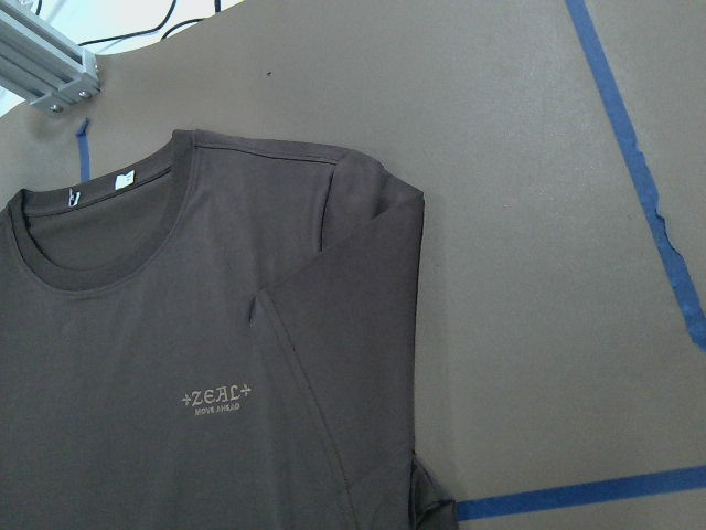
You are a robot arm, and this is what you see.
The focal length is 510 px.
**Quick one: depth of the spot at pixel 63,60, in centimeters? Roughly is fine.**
41 cm

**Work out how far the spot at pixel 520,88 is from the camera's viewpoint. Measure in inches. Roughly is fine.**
13 in

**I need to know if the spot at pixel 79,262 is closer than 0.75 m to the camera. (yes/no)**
yes

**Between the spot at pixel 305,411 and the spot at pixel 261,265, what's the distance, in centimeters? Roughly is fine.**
10 cm

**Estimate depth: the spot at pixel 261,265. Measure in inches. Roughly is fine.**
14 in

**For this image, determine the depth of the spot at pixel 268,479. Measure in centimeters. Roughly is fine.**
32 cm

